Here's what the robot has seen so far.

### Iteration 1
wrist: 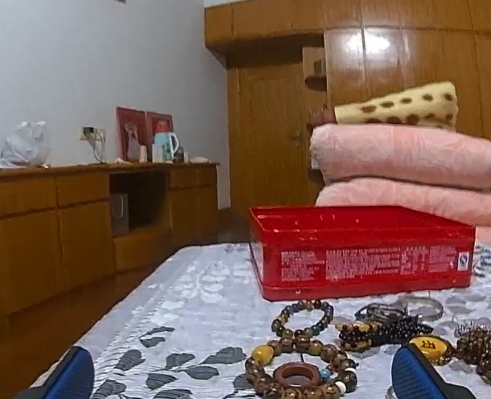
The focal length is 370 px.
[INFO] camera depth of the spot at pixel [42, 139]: 161cm
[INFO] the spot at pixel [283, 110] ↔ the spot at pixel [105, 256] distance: 282cm

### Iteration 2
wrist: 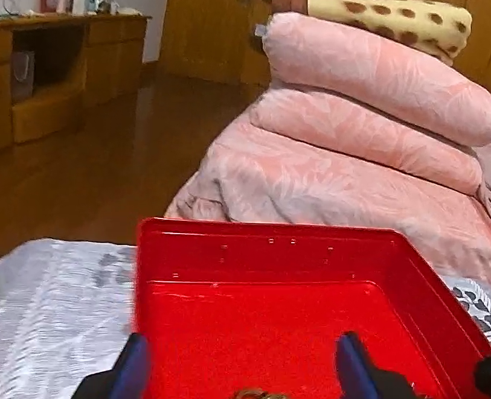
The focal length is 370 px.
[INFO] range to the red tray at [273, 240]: 32cm
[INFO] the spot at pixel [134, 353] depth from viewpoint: 10cm
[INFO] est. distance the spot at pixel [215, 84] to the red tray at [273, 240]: 343cm

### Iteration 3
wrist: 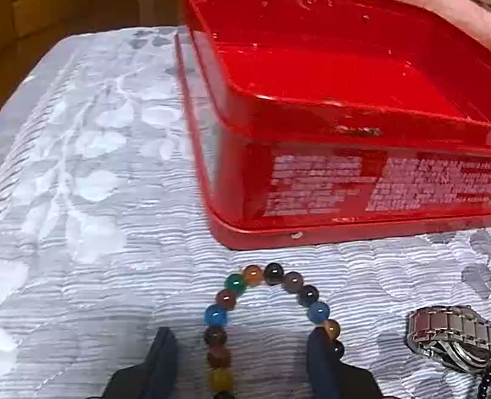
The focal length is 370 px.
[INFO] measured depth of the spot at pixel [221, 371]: 11cm
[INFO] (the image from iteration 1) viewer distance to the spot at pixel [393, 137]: 108cm

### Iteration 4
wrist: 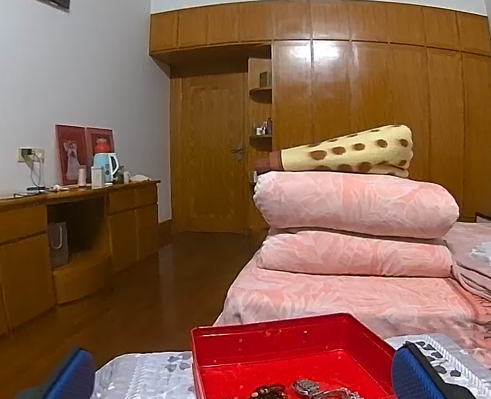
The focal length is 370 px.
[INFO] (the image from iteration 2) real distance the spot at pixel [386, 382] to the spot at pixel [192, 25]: 394cm
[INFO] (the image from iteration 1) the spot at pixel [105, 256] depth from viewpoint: 186cm
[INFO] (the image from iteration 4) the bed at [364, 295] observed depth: 95cm
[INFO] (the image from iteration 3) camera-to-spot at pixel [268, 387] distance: 11cm
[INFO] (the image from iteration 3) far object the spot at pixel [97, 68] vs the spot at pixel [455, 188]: The spot at pixel [97, 68]
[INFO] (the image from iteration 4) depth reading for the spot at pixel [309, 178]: 112cm
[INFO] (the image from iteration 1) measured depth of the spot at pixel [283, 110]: 408cm
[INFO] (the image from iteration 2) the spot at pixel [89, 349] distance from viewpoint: 23cm
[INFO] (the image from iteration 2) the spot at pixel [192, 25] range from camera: 351cm
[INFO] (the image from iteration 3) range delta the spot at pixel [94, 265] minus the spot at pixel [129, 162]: -4cm
